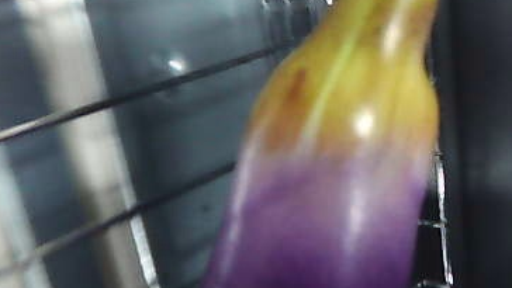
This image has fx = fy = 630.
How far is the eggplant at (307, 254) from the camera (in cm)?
10.5
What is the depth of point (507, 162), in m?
0.265
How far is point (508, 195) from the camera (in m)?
0.270
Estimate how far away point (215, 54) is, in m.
0.218
